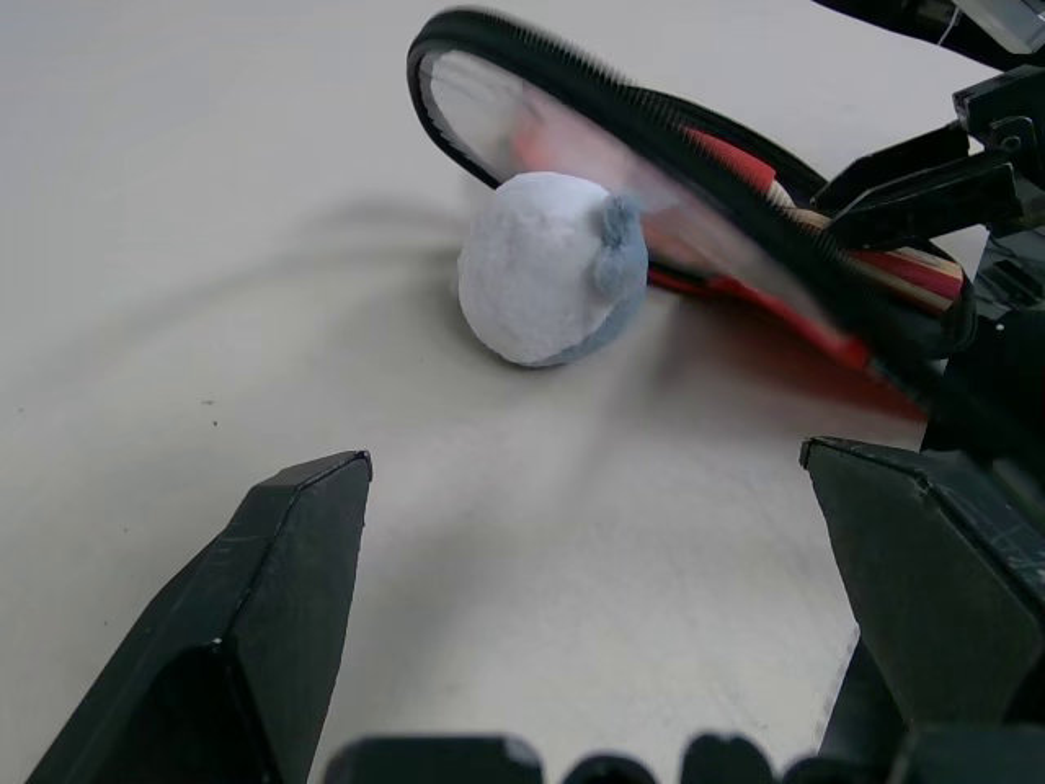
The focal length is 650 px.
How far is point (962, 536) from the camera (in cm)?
6.6
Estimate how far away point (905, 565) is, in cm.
7.6
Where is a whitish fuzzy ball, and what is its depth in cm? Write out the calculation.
Pixel: (542, 267)
Opposite edges: (551, 172), (551, 366)
Size in the image = 366 - 172 = 194 px
Real size ≈ 6.3 cm
Depth = focal length × real size / size in the image = 650 × 6.3 / 194 = 21.1 cm
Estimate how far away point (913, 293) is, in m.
0.225
